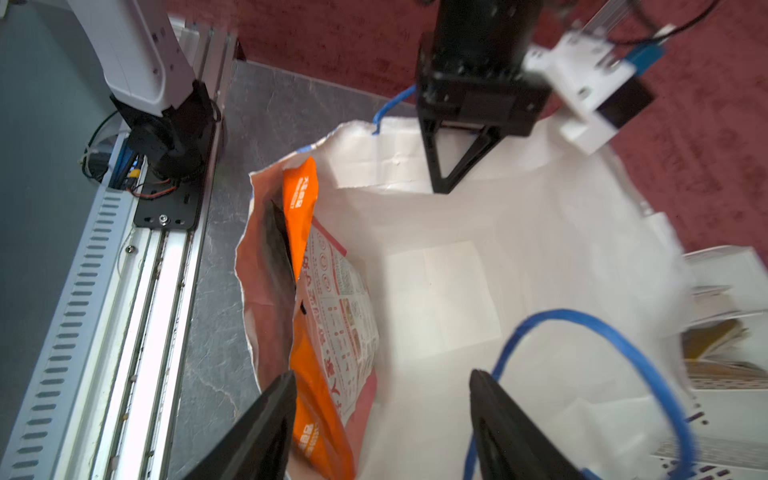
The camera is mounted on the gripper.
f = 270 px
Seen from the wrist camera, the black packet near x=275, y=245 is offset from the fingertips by 3.1 inches to the left.
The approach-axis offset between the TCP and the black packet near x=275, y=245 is 4.5 inches.
